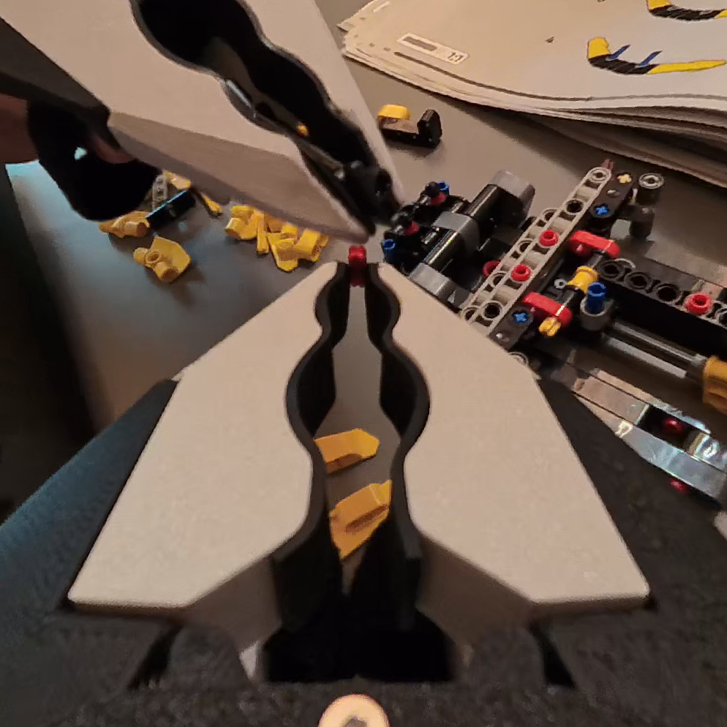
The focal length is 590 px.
### I'm wondering how far the small red pin at (356, 256) is from pixel (532, 66).
0.187 metres

### How far is pixel (363, 257) from pixel (619, 587)?
0.092 metres

### i need the depth for the small red pin at (356, 256)
0.139 metres

### Can you tell if pixel (294, 148) is closer to the camera than pixel (28, 615)? Answer yes or no.
No

